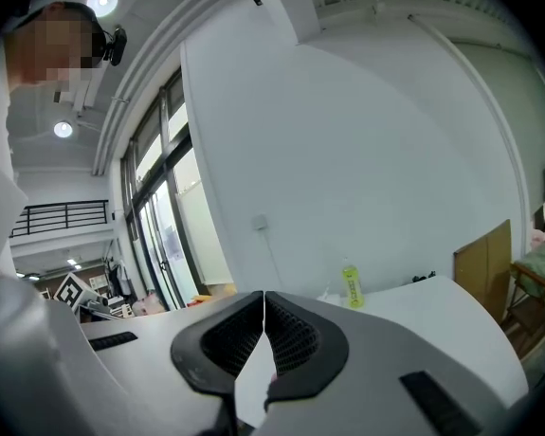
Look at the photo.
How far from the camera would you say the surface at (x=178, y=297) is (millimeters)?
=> around 1885 millimeters
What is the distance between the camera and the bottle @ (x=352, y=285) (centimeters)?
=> around 48.9 centimeters
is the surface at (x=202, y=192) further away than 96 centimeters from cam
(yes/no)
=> yes
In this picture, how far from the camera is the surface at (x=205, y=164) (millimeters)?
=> around 1023 millimeters
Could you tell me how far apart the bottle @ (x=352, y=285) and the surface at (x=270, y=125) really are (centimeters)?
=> around 94.4 centimeters
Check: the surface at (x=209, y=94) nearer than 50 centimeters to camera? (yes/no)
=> no
